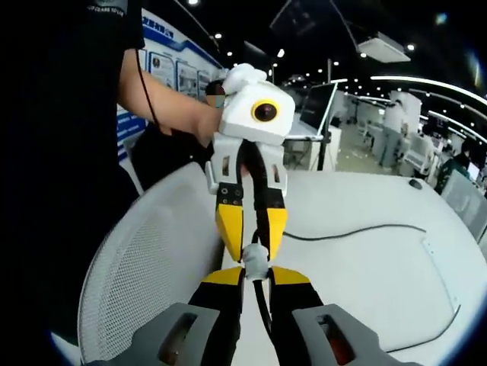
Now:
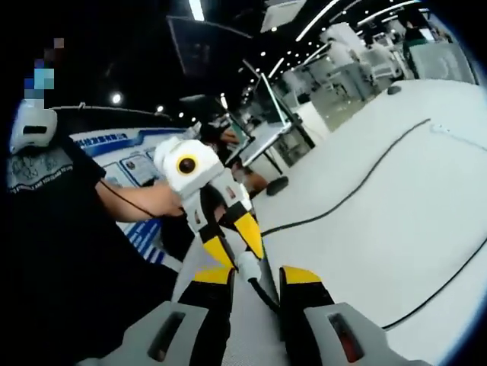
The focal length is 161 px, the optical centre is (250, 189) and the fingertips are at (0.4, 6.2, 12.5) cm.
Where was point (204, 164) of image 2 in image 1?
[276, 125]
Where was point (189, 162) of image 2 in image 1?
[271, 111]
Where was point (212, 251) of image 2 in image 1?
[228, 221]
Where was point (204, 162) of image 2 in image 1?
[277, 124]
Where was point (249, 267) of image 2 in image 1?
[261, 264]
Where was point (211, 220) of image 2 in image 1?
[239, 183]
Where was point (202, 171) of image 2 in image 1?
[265, 130]
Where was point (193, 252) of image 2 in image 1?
[169, 184]
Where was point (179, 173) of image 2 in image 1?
[250, 111]
